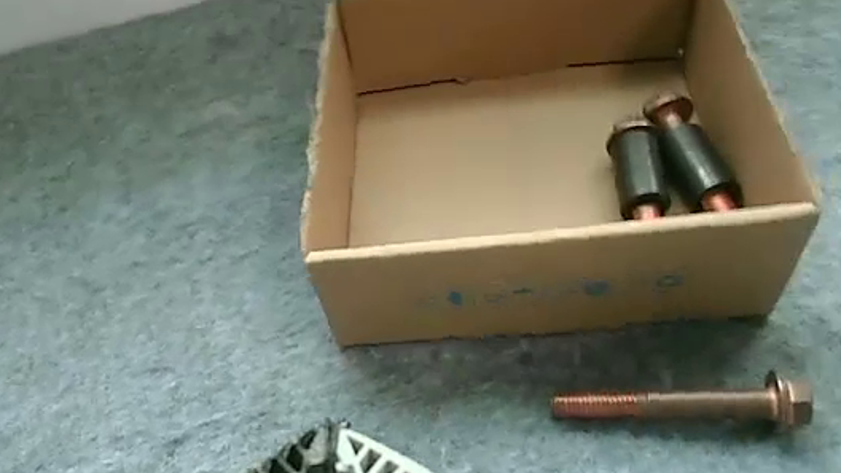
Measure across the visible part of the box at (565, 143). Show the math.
Actual span ≈ 15.4 cm
Edge pixels: (309, 166), (780, 125)
Apparent span = √((780 − 309)² + (166 − 125)²) = 473 px
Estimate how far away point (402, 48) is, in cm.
32.5
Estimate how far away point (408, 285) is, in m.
0.23
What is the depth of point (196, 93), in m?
0.38
